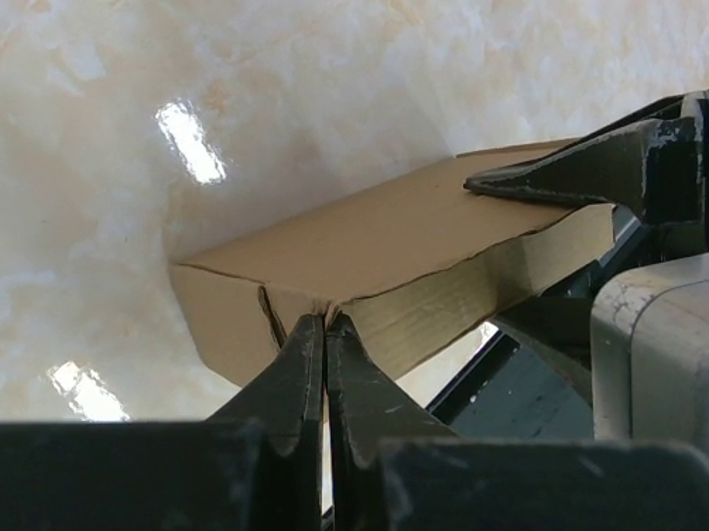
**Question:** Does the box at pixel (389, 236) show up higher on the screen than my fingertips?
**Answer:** yes

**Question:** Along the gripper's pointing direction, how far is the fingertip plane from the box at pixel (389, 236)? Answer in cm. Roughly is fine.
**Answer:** 5

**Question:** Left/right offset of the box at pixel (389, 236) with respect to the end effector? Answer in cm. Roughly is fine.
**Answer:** right: 2

